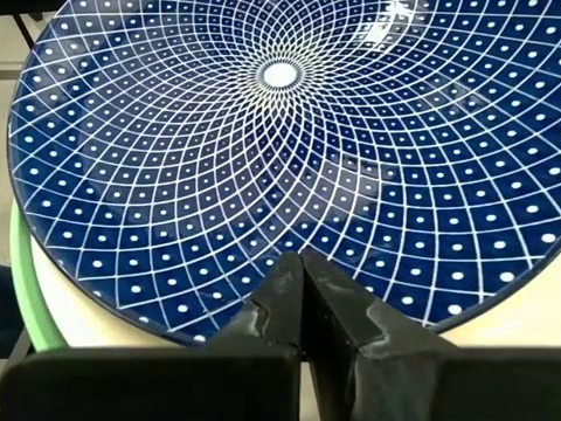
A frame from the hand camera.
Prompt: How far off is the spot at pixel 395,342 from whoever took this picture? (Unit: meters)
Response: 0.060 m

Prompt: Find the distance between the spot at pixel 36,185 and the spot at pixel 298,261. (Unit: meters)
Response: 0.104 m

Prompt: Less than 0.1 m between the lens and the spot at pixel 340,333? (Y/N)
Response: Y

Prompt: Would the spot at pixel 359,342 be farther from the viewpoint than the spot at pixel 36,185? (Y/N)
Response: N

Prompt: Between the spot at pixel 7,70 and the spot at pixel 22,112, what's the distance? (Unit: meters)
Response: 1.709 m

